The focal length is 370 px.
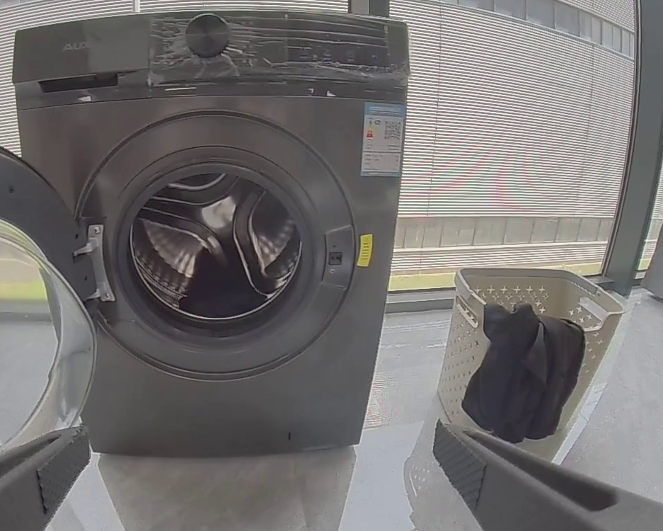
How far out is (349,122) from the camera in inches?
20.26

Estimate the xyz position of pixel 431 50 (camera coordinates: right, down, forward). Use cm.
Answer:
(35.9, -70.7, 112.5)

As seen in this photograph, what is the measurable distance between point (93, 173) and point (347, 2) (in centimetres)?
97.3

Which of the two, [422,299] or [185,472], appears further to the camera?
[422,299]

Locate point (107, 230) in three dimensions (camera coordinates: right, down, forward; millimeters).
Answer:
(-334, -51, 485)

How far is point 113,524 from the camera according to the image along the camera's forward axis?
52.4 cm

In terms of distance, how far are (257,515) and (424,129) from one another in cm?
121.4

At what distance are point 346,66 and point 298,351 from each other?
0.468 meters

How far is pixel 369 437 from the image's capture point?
836 millimetres

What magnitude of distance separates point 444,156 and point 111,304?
117.4 centimetres

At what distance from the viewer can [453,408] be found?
0.881 m

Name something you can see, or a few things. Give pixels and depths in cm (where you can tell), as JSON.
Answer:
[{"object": "cream laundry basket", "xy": [564, 284], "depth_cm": 94.8}, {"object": "grey washing machine", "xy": [243, 271]}]

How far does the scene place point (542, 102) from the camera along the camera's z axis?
1.319m

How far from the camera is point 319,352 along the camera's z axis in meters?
0.657

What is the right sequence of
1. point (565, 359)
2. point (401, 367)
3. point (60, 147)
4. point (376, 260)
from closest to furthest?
point (60, 147)
point (376, 260)
point (565, 359)
point (401, 367)

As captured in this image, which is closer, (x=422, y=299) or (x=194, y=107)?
(x=194, y=107)

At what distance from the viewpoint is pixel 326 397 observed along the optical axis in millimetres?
705

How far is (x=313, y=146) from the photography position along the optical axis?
0.517 m
